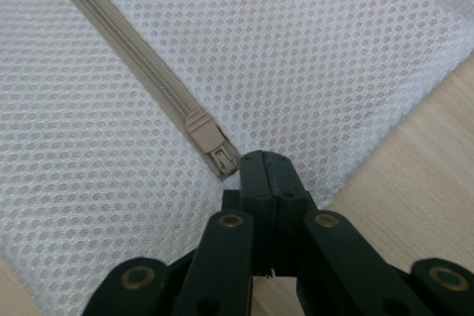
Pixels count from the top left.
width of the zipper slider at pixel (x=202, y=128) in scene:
1.1 cm.
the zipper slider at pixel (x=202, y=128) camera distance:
11.6 cm.
